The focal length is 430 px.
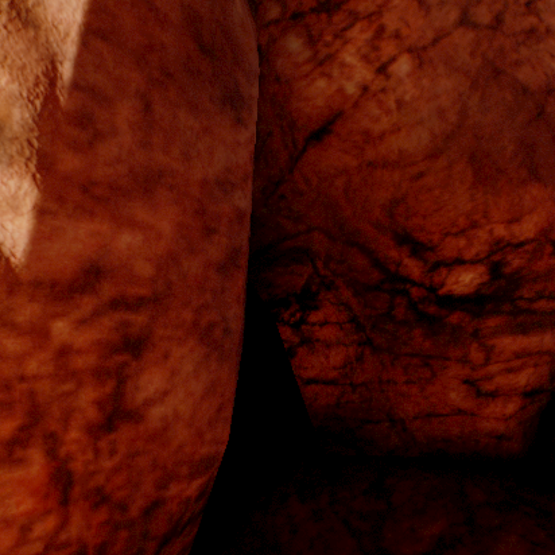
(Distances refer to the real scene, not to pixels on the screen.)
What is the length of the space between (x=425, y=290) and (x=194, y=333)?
4.12 metres

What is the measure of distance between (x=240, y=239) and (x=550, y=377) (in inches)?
236

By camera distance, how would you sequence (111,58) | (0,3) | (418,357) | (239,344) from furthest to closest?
(418,357) → (239,344) → (111,58) → (0,3)

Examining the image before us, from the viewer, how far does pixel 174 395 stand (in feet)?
10.7

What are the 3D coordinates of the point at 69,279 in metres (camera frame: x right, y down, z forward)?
(-1.22, 0.02, 2.50)

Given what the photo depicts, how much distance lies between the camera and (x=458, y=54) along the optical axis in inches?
220

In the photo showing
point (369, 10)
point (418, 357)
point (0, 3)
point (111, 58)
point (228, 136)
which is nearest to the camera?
point (0, 3)

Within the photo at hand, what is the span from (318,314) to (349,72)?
3560 millimetres

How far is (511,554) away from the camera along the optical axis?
16.6 ft

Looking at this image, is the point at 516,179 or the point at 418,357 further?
the point at 418,357

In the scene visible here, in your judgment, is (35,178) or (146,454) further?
(146,454)

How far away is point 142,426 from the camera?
10.0 ft

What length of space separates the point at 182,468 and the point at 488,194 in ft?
16.3

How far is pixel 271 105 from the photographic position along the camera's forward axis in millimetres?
6516

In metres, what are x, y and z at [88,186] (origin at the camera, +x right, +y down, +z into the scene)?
(-1.14, -0.54, 2.60)

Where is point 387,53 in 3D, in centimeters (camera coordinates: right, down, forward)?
(135, -277, 550)

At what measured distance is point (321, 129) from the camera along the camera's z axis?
6.21 m

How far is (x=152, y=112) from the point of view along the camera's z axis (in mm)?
3021

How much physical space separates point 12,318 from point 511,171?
593 centimetres

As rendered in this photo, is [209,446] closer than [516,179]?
Yes

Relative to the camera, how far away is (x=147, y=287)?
9.74 ft

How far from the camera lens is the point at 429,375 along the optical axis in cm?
696

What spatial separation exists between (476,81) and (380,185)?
1.72m
